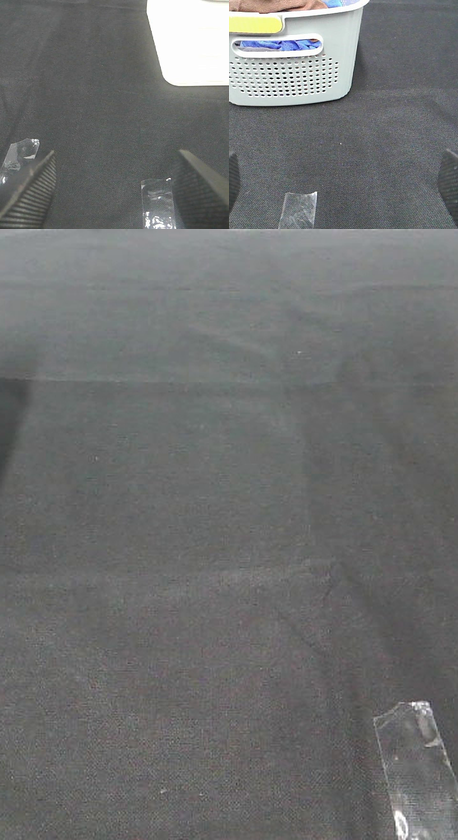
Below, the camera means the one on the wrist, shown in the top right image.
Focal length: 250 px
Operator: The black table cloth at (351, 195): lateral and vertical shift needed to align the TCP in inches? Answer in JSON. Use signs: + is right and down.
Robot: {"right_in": 0.8, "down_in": 7.1}
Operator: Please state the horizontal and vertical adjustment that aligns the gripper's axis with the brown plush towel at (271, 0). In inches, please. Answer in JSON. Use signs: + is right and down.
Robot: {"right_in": -4.9, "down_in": -3.2}
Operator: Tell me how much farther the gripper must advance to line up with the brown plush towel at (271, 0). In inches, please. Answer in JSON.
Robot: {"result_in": 16.7}
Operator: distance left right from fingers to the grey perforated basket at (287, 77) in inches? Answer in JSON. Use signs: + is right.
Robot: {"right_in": -3.1}
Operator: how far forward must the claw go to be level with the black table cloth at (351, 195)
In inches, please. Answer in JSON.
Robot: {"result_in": 7.4}
